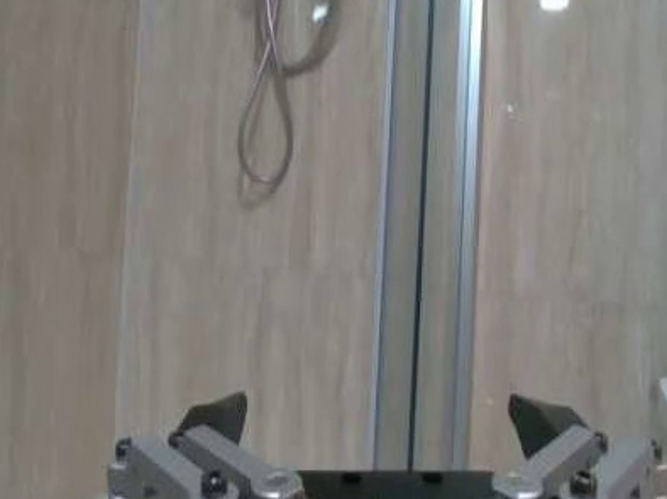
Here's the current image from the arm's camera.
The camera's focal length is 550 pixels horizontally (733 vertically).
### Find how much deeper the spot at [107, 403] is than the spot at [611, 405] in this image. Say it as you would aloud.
thirty-five centimetres

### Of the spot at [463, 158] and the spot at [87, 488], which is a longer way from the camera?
the spot at [87, 488]

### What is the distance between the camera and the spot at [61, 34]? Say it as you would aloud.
one hundred twenty-one centimetres

